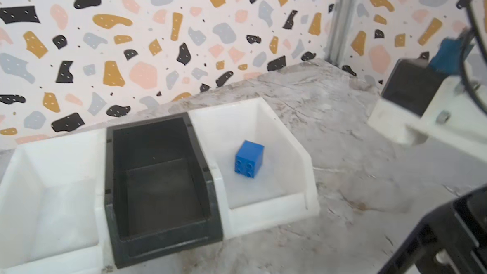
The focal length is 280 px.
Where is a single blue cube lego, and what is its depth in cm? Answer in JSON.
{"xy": [250, 159], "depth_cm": 39.5}
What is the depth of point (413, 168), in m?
0.414
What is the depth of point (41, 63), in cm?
48.1
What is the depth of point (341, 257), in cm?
31.8
